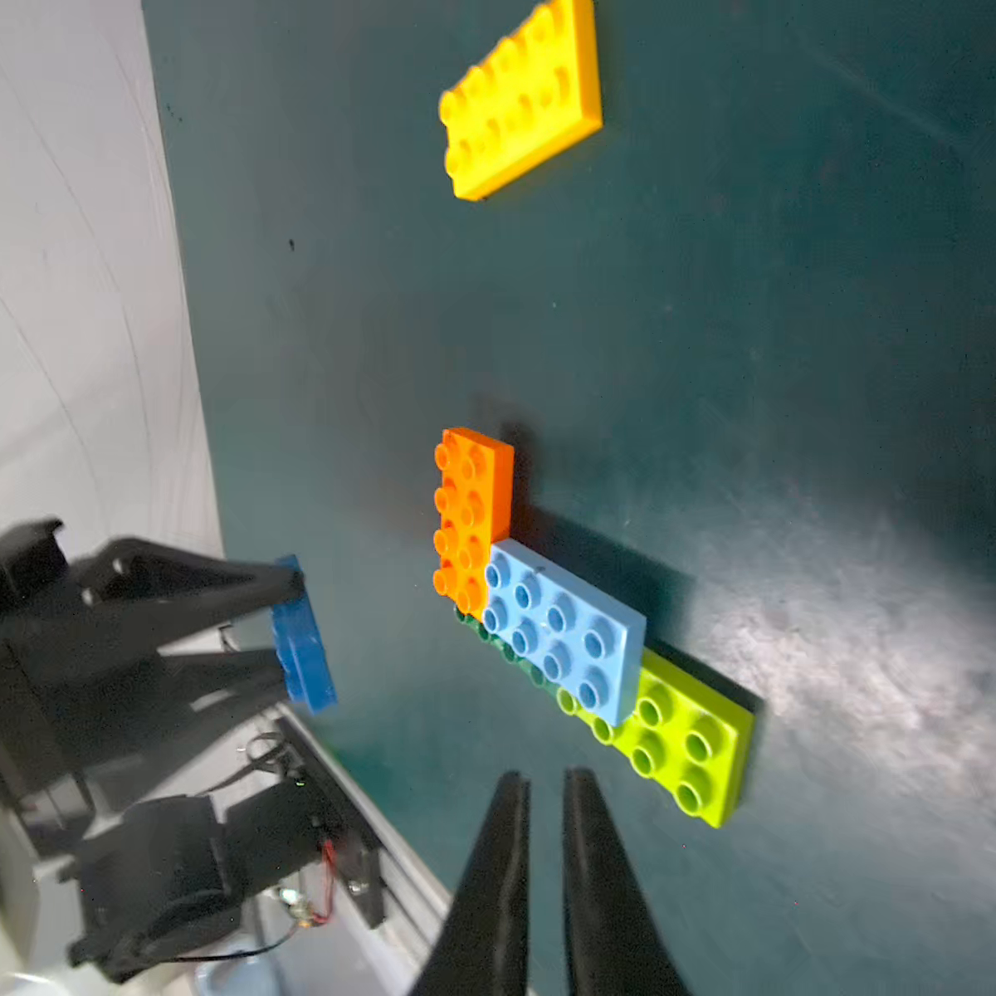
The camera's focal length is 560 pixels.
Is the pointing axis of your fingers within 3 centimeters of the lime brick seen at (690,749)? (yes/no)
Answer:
No.
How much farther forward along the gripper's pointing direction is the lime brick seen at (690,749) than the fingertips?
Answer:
4.7 centimeters more.
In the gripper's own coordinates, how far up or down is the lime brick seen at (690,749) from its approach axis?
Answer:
Move the gripper 4.1 centimeters down.
